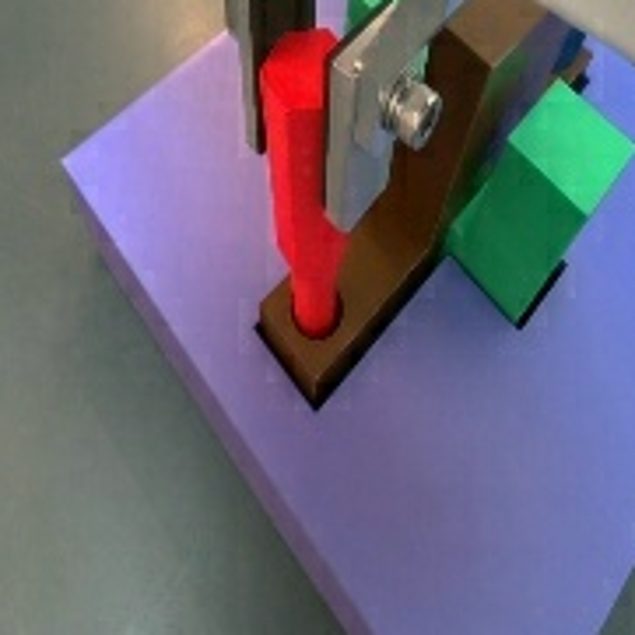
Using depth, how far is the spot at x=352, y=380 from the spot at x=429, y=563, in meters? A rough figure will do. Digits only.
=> 0.05
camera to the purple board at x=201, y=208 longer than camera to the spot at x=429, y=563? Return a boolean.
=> true
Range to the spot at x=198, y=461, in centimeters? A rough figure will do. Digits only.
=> 24
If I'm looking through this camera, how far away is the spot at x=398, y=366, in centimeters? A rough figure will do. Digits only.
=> 20
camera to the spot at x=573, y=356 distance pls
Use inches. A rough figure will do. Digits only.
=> 8
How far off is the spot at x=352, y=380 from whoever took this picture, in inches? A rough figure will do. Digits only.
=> 8
